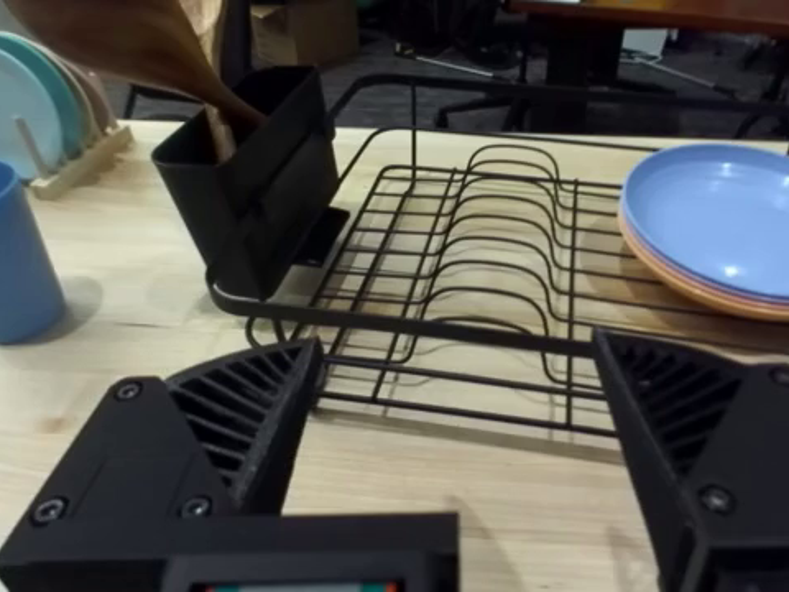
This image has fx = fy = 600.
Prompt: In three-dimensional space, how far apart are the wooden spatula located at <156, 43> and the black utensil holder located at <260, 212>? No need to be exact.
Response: Approx. 10 cm.

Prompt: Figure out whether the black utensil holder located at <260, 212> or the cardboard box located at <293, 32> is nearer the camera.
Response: The black utensil holder.

